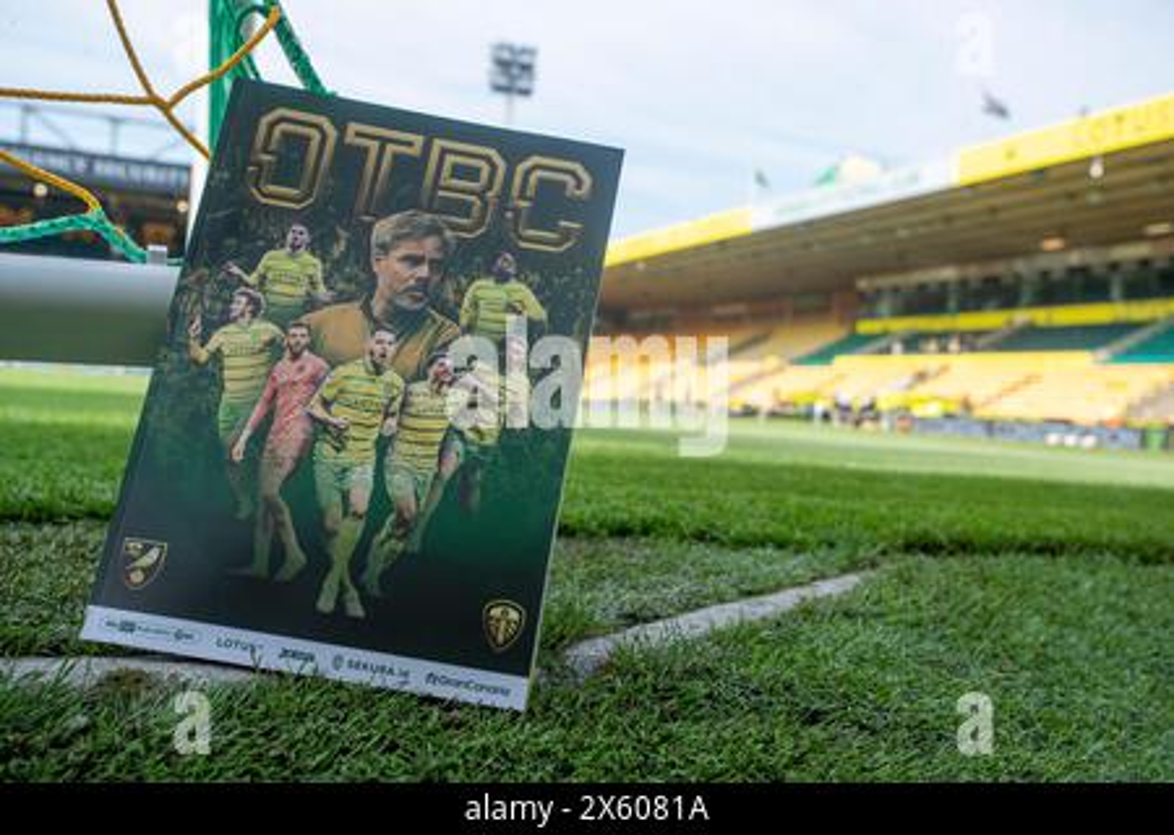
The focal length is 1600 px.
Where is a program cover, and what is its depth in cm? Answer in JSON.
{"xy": [361, 400], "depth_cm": 65.0}
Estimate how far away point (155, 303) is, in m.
0.664
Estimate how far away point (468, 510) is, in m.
0.647
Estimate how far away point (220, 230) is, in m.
0.655
